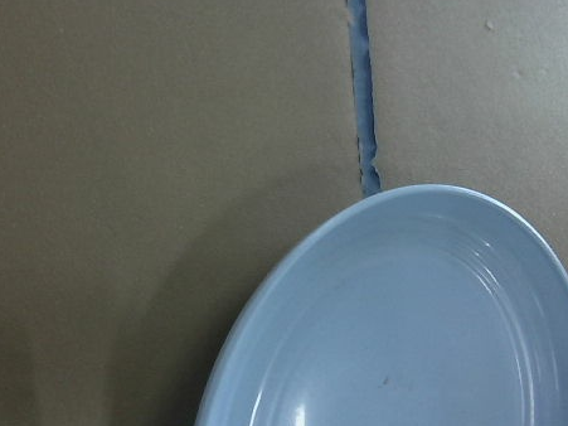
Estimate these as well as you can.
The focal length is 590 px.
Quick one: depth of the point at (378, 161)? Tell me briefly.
Roughly 240 millimetres.
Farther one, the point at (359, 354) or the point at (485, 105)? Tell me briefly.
I think the point at (485, 105).
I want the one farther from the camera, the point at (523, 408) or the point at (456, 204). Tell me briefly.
The more distant is the point at (523, 408).
